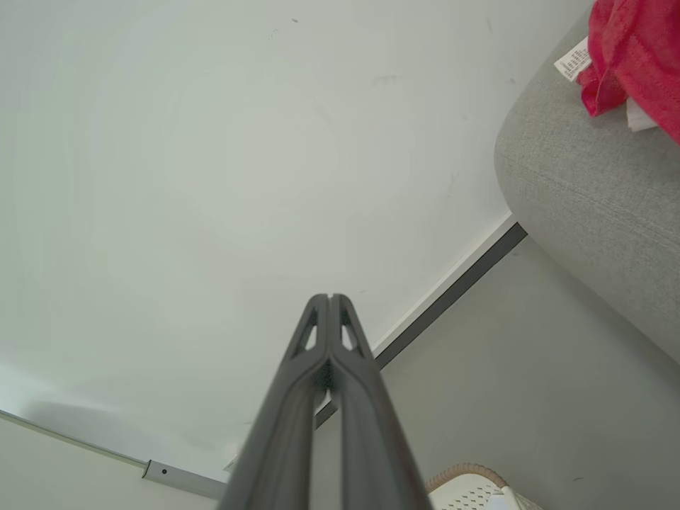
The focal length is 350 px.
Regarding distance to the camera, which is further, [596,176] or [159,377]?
[159,377]

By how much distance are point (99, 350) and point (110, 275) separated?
0.24m

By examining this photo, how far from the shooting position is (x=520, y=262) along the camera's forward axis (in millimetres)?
726

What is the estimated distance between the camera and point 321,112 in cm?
61.2

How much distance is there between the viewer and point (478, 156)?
669mm

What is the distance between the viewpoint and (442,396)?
700 millimetres

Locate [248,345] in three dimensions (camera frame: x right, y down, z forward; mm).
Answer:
(-229, 224, 841)

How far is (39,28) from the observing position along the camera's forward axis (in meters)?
0.52

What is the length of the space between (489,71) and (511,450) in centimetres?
62.3

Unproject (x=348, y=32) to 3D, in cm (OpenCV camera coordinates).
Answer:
(1.3, -34.6, 56.1)

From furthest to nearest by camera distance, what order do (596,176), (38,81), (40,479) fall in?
(40,479), (38,81), (596,176)

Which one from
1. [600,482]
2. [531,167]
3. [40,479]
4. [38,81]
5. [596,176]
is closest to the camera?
[596,176]

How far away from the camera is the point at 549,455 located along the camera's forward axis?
478 millimetres

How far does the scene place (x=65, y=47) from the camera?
538 mm

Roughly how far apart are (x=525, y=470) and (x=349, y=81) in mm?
673

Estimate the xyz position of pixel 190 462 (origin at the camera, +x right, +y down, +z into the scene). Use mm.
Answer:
(-483, 669, 1049)

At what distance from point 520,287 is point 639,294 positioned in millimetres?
476

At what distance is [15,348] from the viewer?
2.617 feet

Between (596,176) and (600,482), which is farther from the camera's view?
(600,482)

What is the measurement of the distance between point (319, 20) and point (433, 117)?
0.792 feet

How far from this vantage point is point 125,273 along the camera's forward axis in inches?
28.63

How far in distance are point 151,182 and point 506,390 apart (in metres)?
0.74

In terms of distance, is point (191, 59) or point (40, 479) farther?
point (40, 479)
